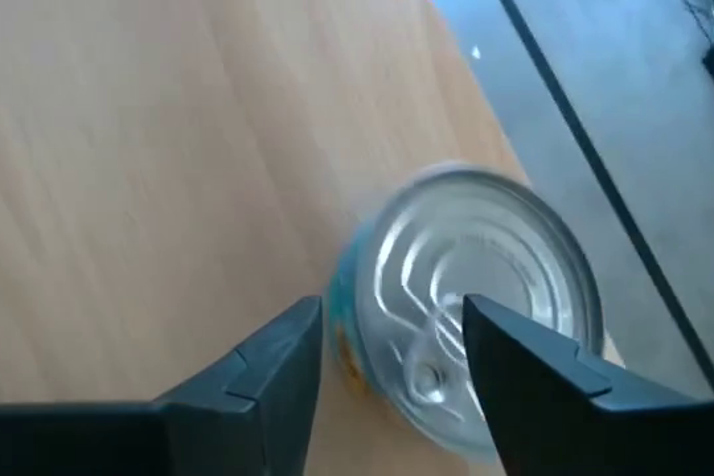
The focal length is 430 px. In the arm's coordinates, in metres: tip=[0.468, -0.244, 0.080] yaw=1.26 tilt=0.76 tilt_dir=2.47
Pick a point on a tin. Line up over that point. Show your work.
Tin: at (463, 237)
Going straight down, the gripper lands at: (392, 315)
Gap right in the picture ≈ 0.023 m
Gap up in the picture ≈ 0.024 m
Picture right, in the arm's axes = (cos(yaw), sin(yaw)) = (cos(1.26), sin(1.26)) = (0.306, 0.952)
Picture up, in the arm's axes = (-sin(yaw), cos(yaw)) = (-0.952, 0.306)
Move = gap right × picture right + gap up × picture up = 0.023 × (0.306, 0.952) + 0.024 × (-0.952, 0.306) = (-0.016, 0.029) m
Target = tip + move = (0.468, -0.244) + (-0.016, 0.029) = (0.452, -0.215) m
Distance to move = √((-0.016)² + 0.029²) = 0.033 m
Lined up already (within 0.02 m)? 0.033 ≥ 0.02, so no
